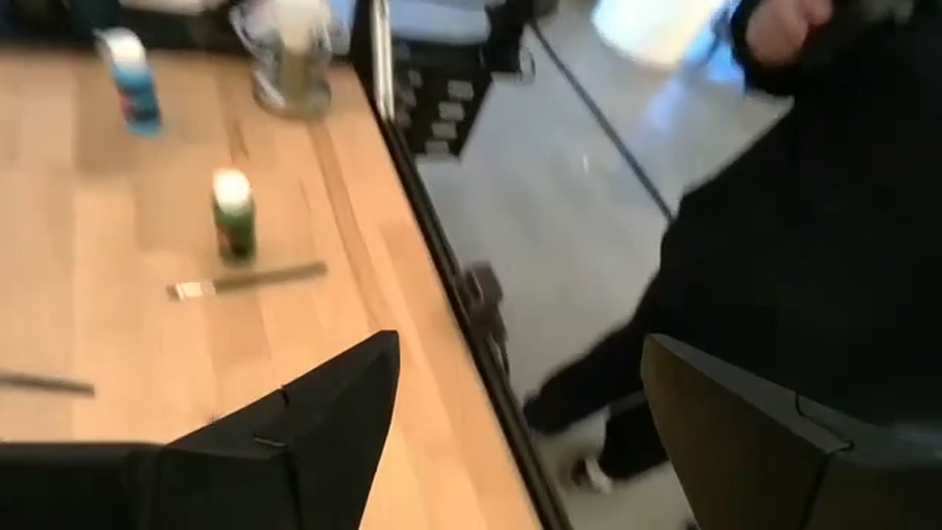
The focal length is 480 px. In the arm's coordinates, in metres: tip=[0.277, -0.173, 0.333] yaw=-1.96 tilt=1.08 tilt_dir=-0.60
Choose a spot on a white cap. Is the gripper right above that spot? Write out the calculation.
White cap: pixel (230, 183)
Going straight down, the gripper lands: below the image
Gap right in the image ≈ -0.145 m
Gap up in the image ≈ 0.256 m
Image right, in the arm's axes = (cos(yaw), sin(yaw)) = (cos(-1.96), sin(-1.96)) = (-0.379, -0.925)
Image up, in the arm's axes = (-sin(yaw), cos(yaw)) = (0.925, -0.379)
Move = gap right · image right + gap up · image up = -0.145 · (-0.379, -0.925) + 0.256 · (0.925, -0.379) = (0.292, 0.037) m
Target = tip + move = (0.277, -0.173) + (0.292, 0.037) = (0.569, -0.136) m
Distance to move = √(0.292² + 0.037²) = 0.294 m
Lined up (within 0.02 m)? 0.294 ≥ 0.02, so no
